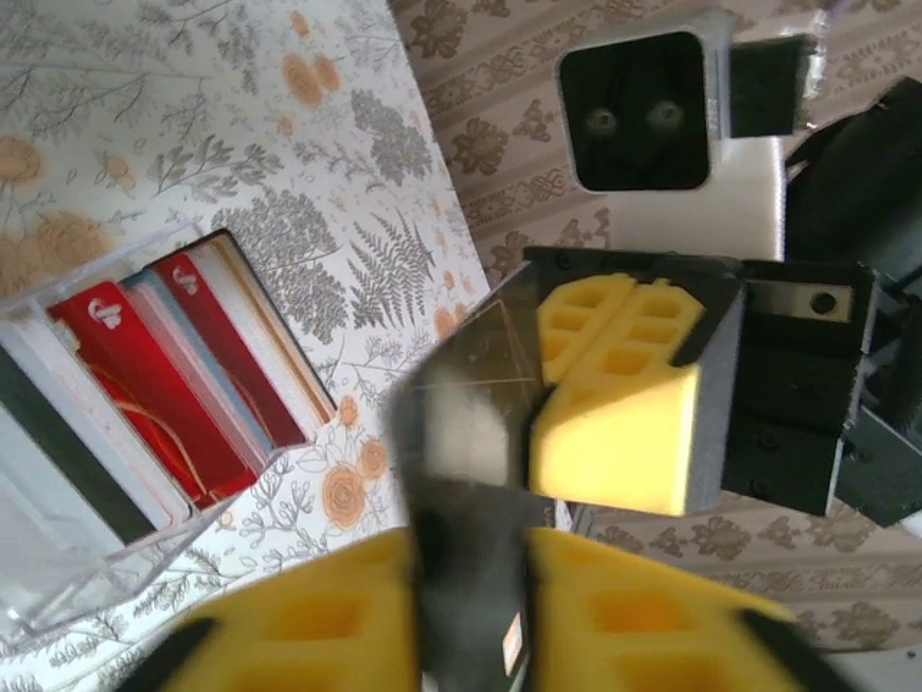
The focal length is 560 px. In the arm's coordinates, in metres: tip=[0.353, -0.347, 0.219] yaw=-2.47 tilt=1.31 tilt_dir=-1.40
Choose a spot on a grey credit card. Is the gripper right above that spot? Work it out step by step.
Grey credit card: at (468, 434)
Where the gripper would land: (476, 552)
Error right in the image ≈ -0.014 m
Error up in the image ≈ 0.014 m
Image right, in the arm's axes = (cos(yaw), sin(yaw)) = (cos(-2.47), sin(-2.47)) = (-0.783, -0.622)
Image up, in the arm's axes = (-sin(yaw), cos(yaw)) = (0.622, -0.783)
Move = error right × image right + error up × image up = -0.014 × (-0.783, -0.622) + 0.014 × (0.622, -0.783) = (0.020, -0.002) m
New position = tip + move = (0.353, -0.347) + (0.020, -0.002) = (0.373, -0.349) m
Distance to move = √(0.020² + (-0.002)²) = 0.02010 m
Lined up (within 0.02 m)? 0.02010 ≥ 0.02, so no
